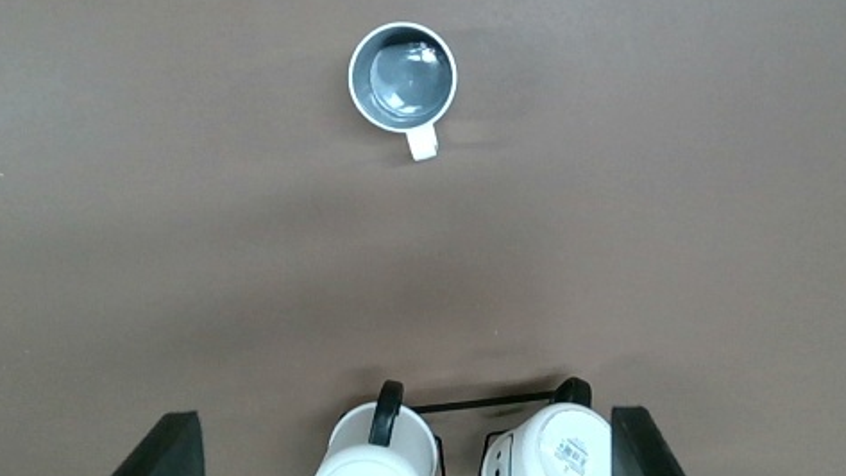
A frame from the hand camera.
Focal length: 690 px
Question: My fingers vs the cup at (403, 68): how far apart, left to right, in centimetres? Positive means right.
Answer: -2.8

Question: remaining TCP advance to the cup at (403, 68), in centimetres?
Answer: 43.9

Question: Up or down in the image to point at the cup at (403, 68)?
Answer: up

